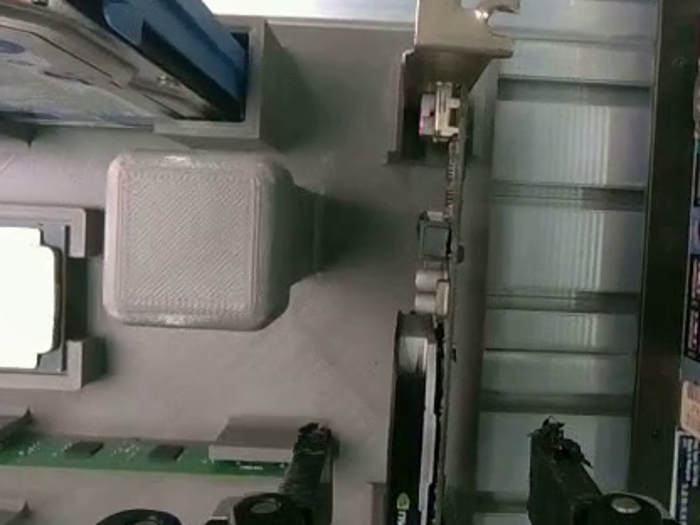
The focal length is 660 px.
Prompt: Say the depth of the surface at 47,443.
Response: The distance between the lens and the surface at 47,443 is 9.7 inches.

Prompt: camera to the surface at 384,174 distance pls
Response: The surface at 384,174 has a depth from the camera of 9.6 inches.

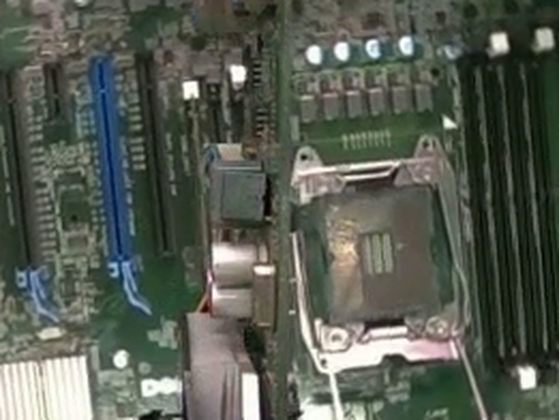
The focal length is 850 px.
Prompt: Say the depth of the motherboard seen at 54,202.
Response: The distance between the lens and the motherboard seen at 54,202 is 14.6 inches.

Prompt: camera to the CPU socket seen at 380,256 distance pls
Response: The CPU socket seen at 380,256 has a depth from the camera of 15.3 inches.

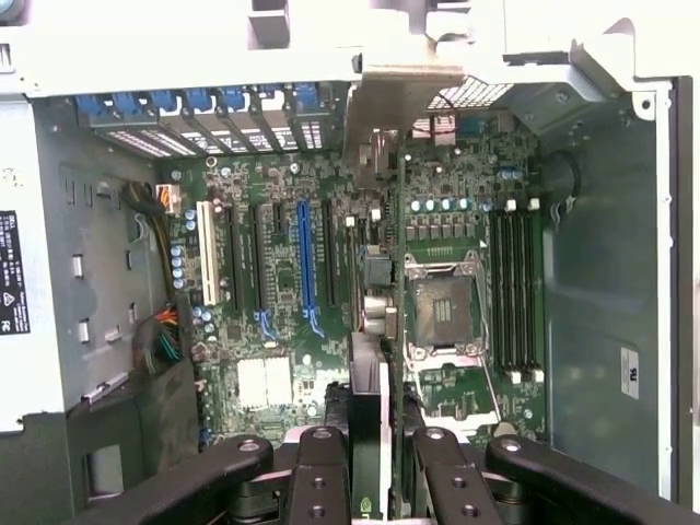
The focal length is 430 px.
Prompt: Say the depth of the CPU socket seen at 443,307.
Response: The distance between the lens and the CPU socket seen at 443,307 is 14.7 inches.

Prompt: camera to the gpu seen at 371,383 distance pls
Response: The gpu seen at 371,383 has a depth from the camera of 4.9 inches.

